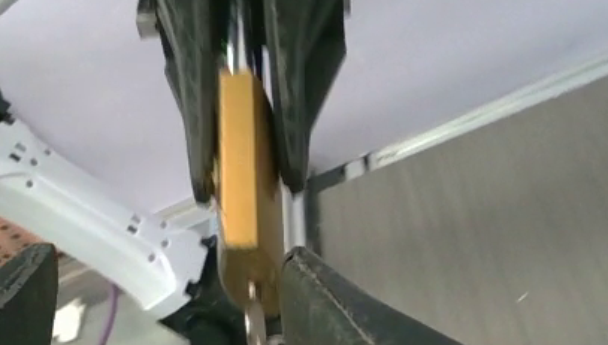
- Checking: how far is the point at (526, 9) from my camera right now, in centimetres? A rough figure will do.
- 74 centimetres
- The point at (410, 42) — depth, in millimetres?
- 753 millimetres
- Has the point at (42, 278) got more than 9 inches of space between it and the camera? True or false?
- false
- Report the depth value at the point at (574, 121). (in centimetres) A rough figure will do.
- 65 centimetres
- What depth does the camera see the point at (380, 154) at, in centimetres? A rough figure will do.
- 79 centimetres
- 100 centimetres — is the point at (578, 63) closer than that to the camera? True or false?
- true
